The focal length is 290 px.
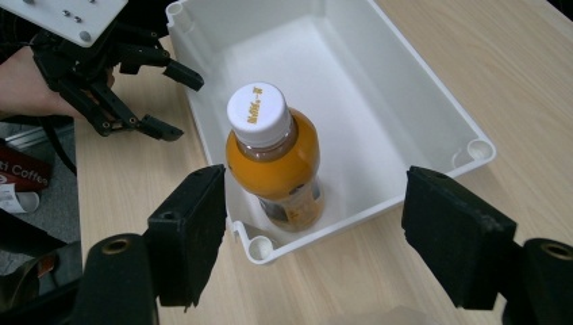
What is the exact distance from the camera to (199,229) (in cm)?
7.5

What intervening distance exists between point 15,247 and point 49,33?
1.385 feet

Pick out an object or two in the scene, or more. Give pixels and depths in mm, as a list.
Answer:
- white bin (433,102): 248 mm
- orange bottle (276,163): 164 mm

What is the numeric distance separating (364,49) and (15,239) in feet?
1.941

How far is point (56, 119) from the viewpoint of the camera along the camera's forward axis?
1.162m

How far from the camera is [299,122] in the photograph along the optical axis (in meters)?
0.173

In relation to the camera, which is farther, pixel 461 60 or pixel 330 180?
pixel 461 60

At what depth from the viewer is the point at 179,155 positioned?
338 millimetres

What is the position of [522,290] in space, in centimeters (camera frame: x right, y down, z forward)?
(5.0, 2.7, 6.1)

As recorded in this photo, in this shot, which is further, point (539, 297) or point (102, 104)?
point (102, 104)

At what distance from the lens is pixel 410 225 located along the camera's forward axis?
9.8cm

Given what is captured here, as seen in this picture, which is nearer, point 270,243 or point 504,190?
point 270,243

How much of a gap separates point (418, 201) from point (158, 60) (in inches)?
11.47

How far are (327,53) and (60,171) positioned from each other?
4.135 feet

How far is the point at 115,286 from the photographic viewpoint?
0.174ft

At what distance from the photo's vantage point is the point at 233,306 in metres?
0.265

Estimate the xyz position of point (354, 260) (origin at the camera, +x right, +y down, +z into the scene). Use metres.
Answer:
(0.062, 0.089, 0.267)

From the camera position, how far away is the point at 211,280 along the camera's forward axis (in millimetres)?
277
